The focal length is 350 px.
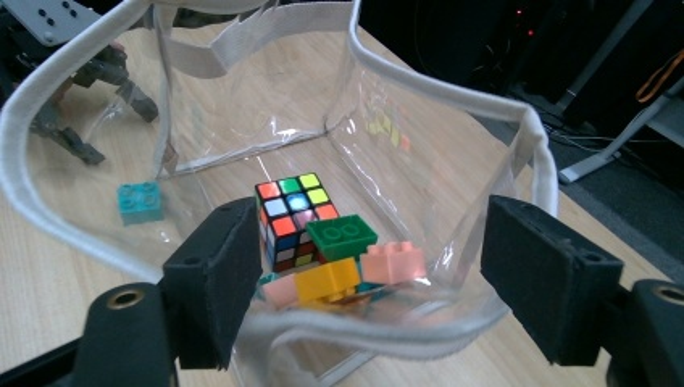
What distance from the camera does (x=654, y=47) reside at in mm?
1523

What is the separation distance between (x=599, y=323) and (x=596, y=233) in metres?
0.440

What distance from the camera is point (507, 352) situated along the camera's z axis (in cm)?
29.9

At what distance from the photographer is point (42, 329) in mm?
241

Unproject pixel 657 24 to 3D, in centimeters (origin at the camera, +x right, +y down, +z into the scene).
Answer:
(132.8, -71.0, 147.3)

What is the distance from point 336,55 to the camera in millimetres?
572

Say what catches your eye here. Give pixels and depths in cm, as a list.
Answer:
- yellow brick (326, 282): 22.2 cm
- puzzle cube (292, 218): 27.4 cm
- green brick (342, 236): 26.7 cm

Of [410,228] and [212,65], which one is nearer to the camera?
[212,65]

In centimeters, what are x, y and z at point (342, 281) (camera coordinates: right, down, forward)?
(0.1, 5.6, 22.5)

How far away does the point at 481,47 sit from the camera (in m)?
1.524

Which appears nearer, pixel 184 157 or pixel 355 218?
pixel 355 218

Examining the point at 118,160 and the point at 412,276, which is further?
the point at 118,160

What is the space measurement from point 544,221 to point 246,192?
30.9 centimetres

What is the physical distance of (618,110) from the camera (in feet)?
5.692

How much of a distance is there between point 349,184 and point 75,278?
0.842ft

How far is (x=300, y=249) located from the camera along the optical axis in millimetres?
286

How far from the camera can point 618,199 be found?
1539 mm

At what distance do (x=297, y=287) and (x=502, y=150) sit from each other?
1.260 feet
